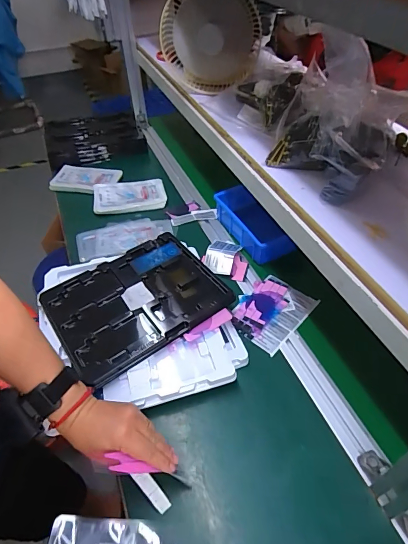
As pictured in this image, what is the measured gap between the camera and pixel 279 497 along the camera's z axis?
0.476 m

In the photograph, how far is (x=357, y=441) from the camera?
0.497 meters

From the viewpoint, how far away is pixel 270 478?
0.491 m

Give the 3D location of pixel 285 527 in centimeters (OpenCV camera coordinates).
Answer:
(10.3, 32.2, 45.3)

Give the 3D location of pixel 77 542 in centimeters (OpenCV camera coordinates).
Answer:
(-14.1, 30.0, 40.1)

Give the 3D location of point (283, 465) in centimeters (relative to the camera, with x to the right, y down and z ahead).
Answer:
(10.9, 26.6, 49.6)

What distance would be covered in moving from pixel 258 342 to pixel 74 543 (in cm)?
36.6

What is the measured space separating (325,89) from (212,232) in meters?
0.420

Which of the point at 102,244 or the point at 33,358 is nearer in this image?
the point at 33,358

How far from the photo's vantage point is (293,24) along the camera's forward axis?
7.860ft

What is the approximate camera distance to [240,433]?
0.526 metres

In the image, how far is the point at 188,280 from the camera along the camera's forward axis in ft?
2.117

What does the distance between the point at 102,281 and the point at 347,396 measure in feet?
1.508

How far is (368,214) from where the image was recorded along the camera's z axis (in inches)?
19.03

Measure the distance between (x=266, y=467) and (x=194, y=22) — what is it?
750 millimetres

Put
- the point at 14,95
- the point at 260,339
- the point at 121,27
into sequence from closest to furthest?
the point at 260,339, the point at 121,27, the point at 14,95

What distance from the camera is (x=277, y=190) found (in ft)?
1.743

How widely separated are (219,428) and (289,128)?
0.457 meters

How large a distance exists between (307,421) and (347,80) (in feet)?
1.455

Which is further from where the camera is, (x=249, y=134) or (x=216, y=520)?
(x=249, y=134)

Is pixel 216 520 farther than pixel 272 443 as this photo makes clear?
No

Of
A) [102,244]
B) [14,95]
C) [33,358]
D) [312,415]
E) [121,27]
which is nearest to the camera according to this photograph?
[33,358]

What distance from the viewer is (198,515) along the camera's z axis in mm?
444
